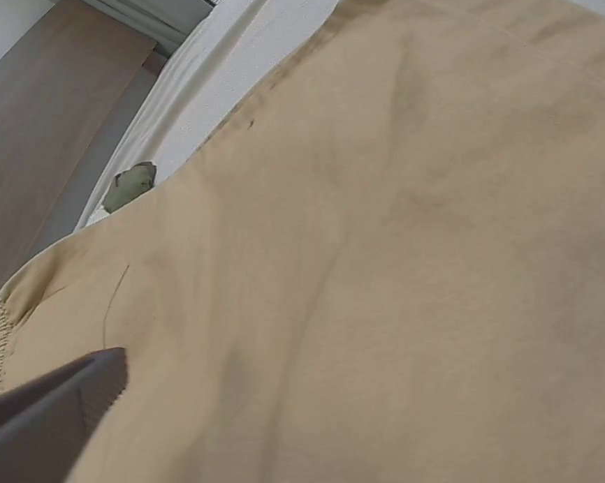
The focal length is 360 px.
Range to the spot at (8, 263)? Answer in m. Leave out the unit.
0.752

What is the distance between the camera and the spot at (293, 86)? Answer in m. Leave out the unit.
0.187

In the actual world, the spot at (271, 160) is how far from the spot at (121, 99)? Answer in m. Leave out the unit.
1.132

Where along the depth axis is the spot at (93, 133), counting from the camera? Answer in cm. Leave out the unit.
94.9

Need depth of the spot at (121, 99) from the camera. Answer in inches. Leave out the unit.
40.9

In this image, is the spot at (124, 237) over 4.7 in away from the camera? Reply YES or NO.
YES

